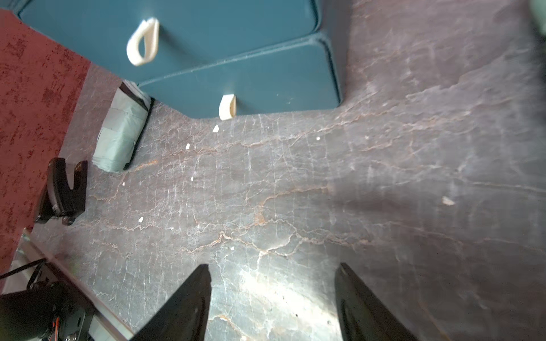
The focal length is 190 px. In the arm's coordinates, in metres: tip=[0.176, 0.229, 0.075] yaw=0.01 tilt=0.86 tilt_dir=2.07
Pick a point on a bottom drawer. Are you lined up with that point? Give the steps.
Bottom drawer: pixel (281, 78)
Where the gripper would land, going straight down: (311, 257)
Error right in the image ≈ 0.001 m
Error up in the image ≈ 0.117 m
Image right, in the arm's axes = (cos(yaw), sin(yaw)) = (cos(0.01), sin(0.01)) = (1.000, 0.010)
Image up, in the arm's axes = (-sin(yaw), cos(yaw)) = (-0.010, 1.000)
Move = error right · image right + error up · image up = 0.001 · (1.000, 0.010) + 0.117 · (-0.010, 1.000) = (0.000, 0.117) m
Goal = tip + move = (0.176, 0.229) + (0.000, 0.117) = (0.176, 0.346) m
Distance to move = √(0.000² + 0.117²) = 0.117 m
Lined up (within 0.02 m)? 0.117 ≥ 0.02, so no
